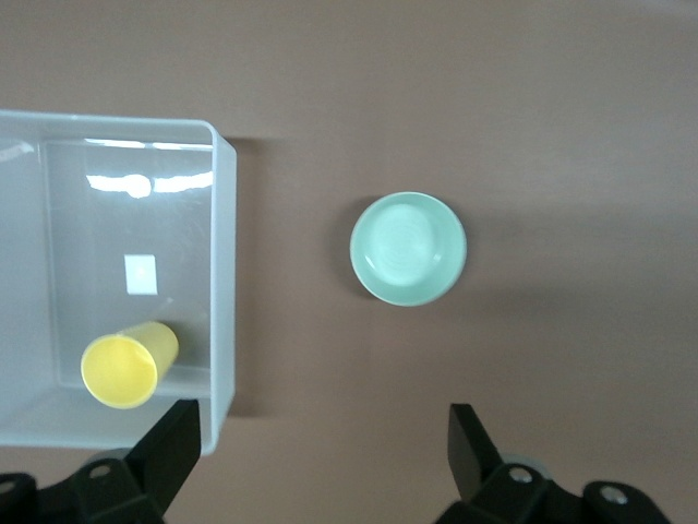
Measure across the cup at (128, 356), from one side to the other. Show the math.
True size ≈ 7.6 cm
Edge pixels: (120, 331), (144, 402)
Size in the image = √((144 - 120)² + (402 - 331)²) = 75 px
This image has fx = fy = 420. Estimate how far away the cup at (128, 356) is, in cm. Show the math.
Distance = focal length × true size / size in the image = 420 × 7.6 / 75 = 42.6 cm
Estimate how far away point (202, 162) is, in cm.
47.1
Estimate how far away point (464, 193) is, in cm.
47.8
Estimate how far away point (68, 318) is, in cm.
49.8
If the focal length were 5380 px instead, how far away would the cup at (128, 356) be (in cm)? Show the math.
Distance = focal length × true size / size in the image = 5380 × 7.6 / 75 = 545.2 cm
